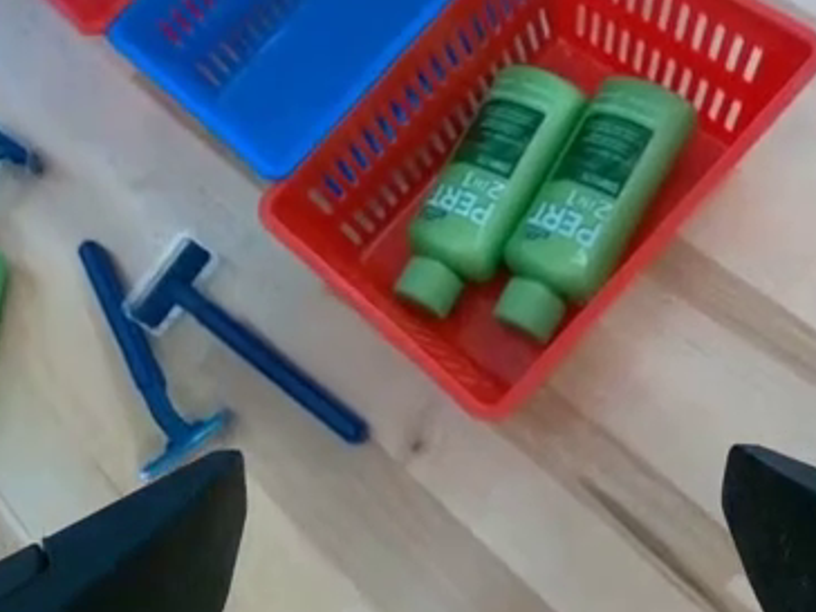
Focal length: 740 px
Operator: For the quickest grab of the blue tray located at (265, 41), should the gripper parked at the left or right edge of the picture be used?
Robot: Left.
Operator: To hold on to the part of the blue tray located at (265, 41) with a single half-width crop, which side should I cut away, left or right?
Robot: Right.
